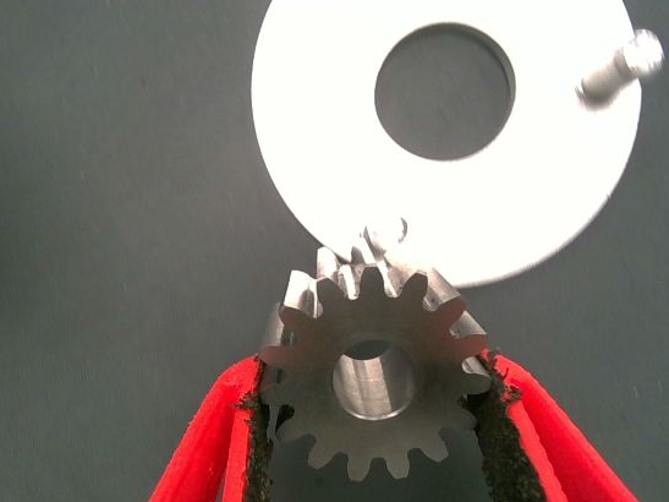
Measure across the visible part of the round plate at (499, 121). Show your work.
Real size ≈ 13.5 cm
Edge pixels: (255, 121), (636, 121)
Apparent size = 636 - 255 = 381 px
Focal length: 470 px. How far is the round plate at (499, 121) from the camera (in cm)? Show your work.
Depth = focal length × real size / apparent size = 470 × 13.5 / 381 = 16.7 cm
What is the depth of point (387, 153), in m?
0.170
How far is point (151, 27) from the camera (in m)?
0.176
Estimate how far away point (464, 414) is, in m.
0.085
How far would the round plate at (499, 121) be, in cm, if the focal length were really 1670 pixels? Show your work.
Depth = focal length × real size / apparent size = 1670 × 13.5 / 381 = 59.2 cm
